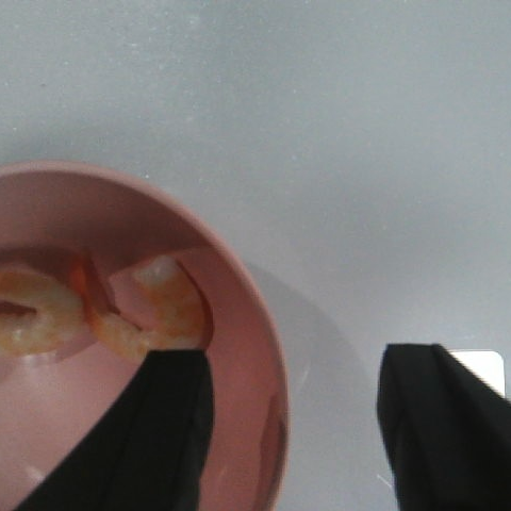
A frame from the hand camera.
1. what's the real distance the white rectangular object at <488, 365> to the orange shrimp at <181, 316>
11.1 cm or so.
